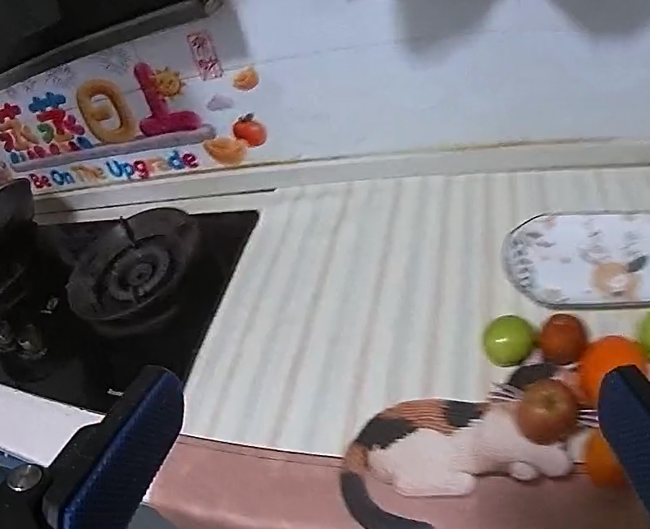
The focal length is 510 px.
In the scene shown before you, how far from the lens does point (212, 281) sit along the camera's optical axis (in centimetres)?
75.4

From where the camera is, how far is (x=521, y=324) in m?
0.51

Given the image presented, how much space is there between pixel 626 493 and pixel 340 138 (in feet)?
2.13

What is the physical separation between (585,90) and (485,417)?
19.12 inches

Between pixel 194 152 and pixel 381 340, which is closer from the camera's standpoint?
pixel 381 340

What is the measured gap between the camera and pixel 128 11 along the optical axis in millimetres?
602

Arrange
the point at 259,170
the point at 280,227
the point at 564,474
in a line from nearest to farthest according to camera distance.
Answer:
the point at 564,474 < the point at 280,227 < the point at 259,170

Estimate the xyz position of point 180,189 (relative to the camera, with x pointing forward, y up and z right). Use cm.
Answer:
(93.8, 14.0, -28.0)

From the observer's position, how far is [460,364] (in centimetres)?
54.7

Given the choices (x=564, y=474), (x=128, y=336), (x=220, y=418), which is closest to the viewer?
(x=564, y=474)

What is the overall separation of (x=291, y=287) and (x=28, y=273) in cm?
57.6

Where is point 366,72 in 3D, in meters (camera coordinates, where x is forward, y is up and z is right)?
(0.699, 0.280, 0.057)

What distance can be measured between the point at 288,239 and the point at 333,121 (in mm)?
200

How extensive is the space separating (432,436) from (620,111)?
1.788 ft

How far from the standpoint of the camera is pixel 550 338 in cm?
48.4

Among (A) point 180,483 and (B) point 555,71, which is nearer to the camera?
(A) point 180,483

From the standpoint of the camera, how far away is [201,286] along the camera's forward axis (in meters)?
0.75

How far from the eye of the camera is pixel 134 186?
3.183ft

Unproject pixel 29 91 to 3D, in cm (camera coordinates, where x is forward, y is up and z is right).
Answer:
(85.9, 33.1, -61.5)

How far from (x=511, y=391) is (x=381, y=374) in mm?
149

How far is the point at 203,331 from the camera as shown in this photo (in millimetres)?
687

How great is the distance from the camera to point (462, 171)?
0.77m

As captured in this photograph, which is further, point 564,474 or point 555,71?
point 555,71
